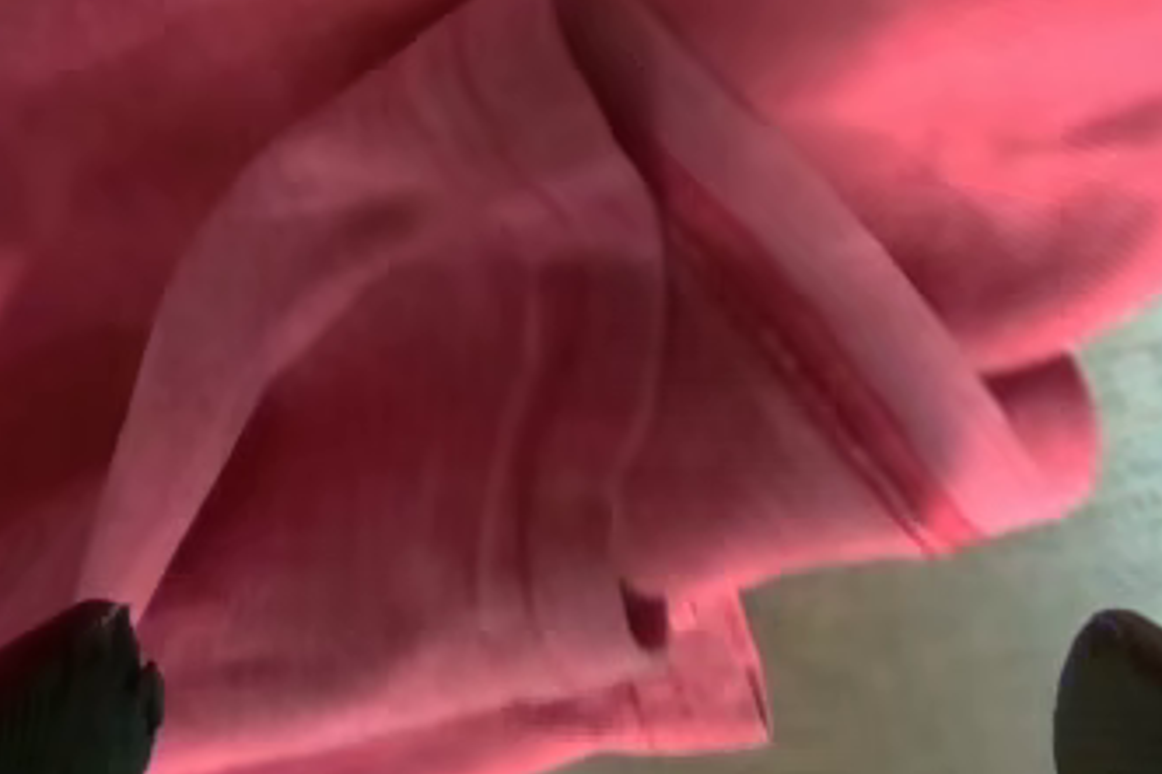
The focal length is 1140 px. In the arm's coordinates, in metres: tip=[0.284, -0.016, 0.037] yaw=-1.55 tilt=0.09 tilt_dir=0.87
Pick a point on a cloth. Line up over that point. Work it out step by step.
Cloth: at (369, 117)
Going straight down, the gripper lands at: (616, 519)
Gap right in the image ≈ -0.025 m
Gap up in the image ≈ 0.040 m
Image right, in the arm's axes = (cos(yaw), sin(yaw)) = (cos(-1.55), sin(-1.55)) = (0.021, -1.000)
Image up, in the arm's axes = (-sin(yaw), cos(yaw)) = (1.000, 0.021)
Move = gap right × image right + gap up × image up = -0.025 × (0.021, -1.000) + 0.040 × (1.000, 0.021) = (0.039, 0.026) m
Goal = tip + move = (0.284, -0.016) + (0.039, 0.026) = (0.323, 0.010) m
Length of the move = √(0.039² + 0.026²) = 0.047 m
Already lined up (within 0.02 m)? 0.047 ≥ 0.02, so no
